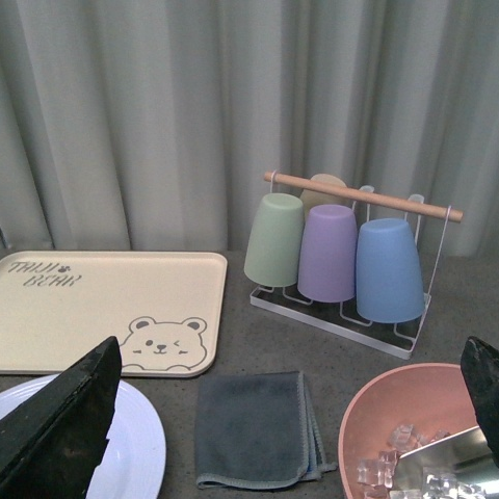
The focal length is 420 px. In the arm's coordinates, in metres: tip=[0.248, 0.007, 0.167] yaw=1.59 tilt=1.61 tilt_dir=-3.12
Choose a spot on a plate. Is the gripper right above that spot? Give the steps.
Plate: at (129, 473)
Where the gripper would land: below the image
Error right in the image ≈ -0.121 m
Error up in the image ≈ 0.152 m
Image right, in the arm's axes = (cos(yaw), sin(yaw)) = (cos(1.59), sin(1.59)) = (-0.019, 1.000)
Image up, in the arm's axes = (-sin(yaw), cos(yaw)) = (-1.000, -0.019)
Move = error right × image right + error up × image up = -0.121 × (-0.019, 1.000) + 0.152 × (-1.000, -0.019) = (-0.150, -0.124) m
New position = tip + move = (0.248, 0.007) + (-0.150, -0.124) = (0.098, -0.117) m
Length of the move = √((-0.150)² + (-0.124)²) = 0.195 m
Lined up (within 0.02 m)? 0.195 ≥ 0.02, so no
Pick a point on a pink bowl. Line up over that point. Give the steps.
Pink bowl: at (425, 395)
Where the gripper would land: below the image
Error right in the image ≈ 0.147 m
Error up in the image ≈ 0.194 m
Image right, in the arm's axes = (cos(yaw), sin(yaw)) = (cos(1.59), sin(1.59)) = (-0.019, 1.000)
Image up, in the arm's axes = (-sin(yaw), cos(yaw)) = (-1.000, -0.019)
Move = error right × image right + error up × image up = 0.147 × (-0.019, 1.000) + 0.194 × (-1.000, -0.019) = (-0.197, 0.143) m
New position = tip + move = (0.248, 0.007) + (-0.197, 0.143) = (0.051, 0.150) m
Length of the move = √((-0.197)² + 0.143²) = 0.243 m
Lined up already (within 0.02 m)? 0.243 ≥ 0.02, so no
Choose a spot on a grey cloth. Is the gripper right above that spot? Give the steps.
Grey cloth: at (259, 442)
Where the gripper would land: below the image
Error right in the image ≈ -0.006 m
Error up in the image ≈ 0.194 m
Image right, in the arm's axes = (cos(yaw), sin(yaw)) = (cos(1.59), sin(1.59)) = (-0.019, 1.000)
Image up, in the arm's axes = (-sin(yaw), cos(yaw)) = (-1.000, -0.019)
Move = error right × image right + error up × image up = -0.006 × (-0.019, 1.000) + 0.194 × (-1.000, -0.019) = (-0.194, -0.010) m
New position = tip + move = (0.248, 0.007) + (-0.194, -0.010) = (0.054, -0.003) m
Length of the move = √((-0.194)² + (-0.010)²) = 0.194 m
Lined up (within 0.02 m)? 0.194 ≥ 0.02, so no
